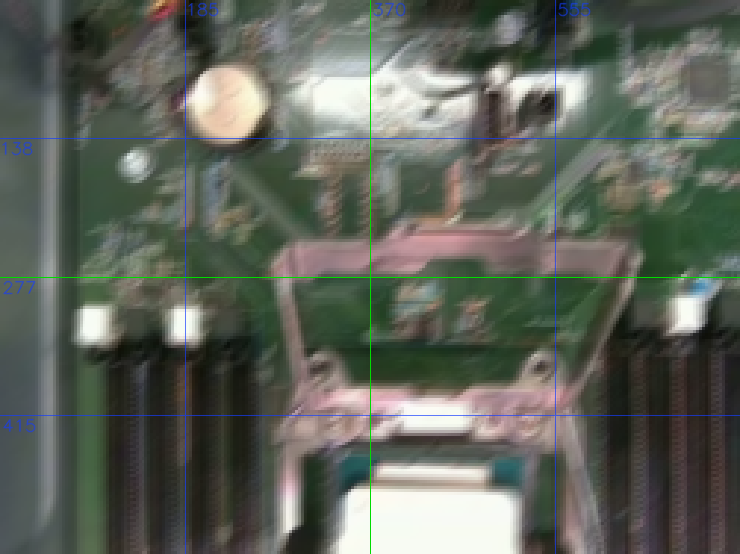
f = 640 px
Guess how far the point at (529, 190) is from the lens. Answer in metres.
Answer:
roughly 0.162 m
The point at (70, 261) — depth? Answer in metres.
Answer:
roughly 0.162 m
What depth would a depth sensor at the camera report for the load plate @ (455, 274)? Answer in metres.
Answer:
roughly 0.162 m
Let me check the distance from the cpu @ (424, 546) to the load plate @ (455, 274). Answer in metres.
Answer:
roughly 0.066 m
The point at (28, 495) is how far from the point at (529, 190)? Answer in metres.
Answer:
roughly 0.139 m
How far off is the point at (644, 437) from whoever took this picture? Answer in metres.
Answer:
roughly 0.157 m
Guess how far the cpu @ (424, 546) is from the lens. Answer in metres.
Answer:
roughly 0.148 m
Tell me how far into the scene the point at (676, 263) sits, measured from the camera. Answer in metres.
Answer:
roughly 0.162 m
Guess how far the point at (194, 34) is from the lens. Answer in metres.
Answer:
roughly 0.156 m
